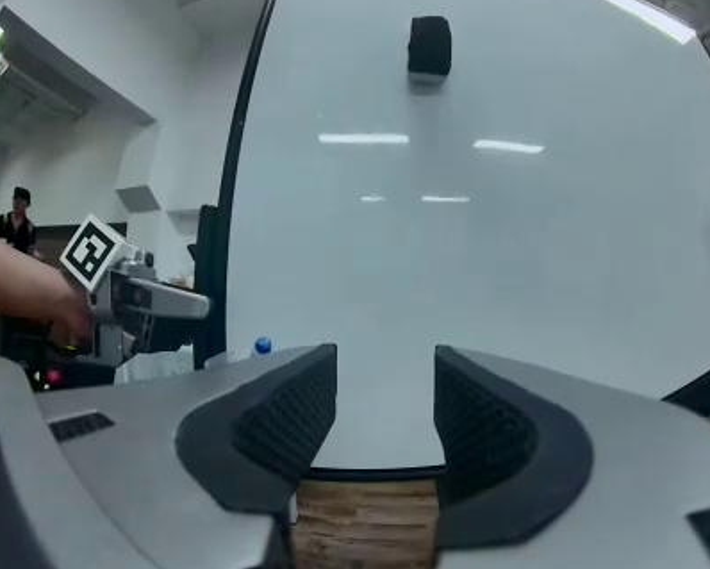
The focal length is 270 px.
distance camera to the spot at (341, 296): 29 cm
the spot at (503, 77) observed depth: 26 cm
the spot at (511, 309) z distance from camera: 27 cm
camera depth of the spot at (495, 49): 26 cm
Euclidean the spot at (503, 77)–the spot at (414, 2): 20 cm
